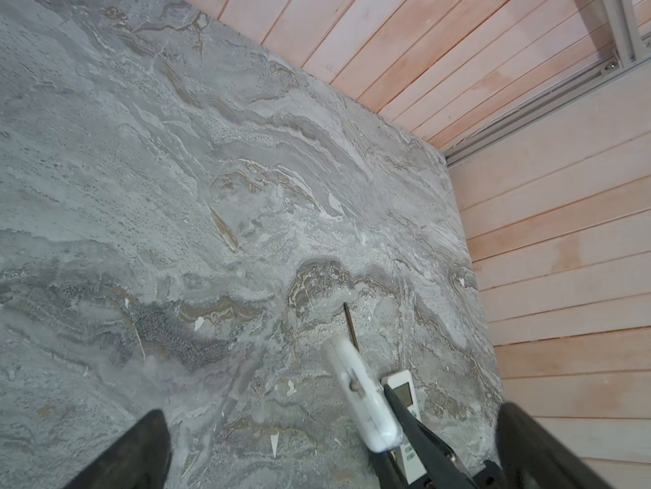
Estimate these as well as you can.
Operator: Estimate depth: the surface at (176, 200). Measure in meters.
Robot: 0.331 m
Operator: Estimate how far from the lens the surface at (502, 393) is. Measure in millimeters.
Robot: 661 mm
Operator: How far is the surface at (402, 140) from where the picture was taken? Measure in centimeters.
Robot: 68.7 cm
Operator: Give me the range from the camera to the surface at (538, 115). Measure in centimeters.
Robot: 71.5 cm
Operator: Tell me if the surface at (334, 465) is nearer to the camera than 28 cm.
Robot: no
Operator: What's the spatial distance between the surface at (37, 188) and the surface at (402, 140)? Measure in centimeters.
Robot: 59.8 cm
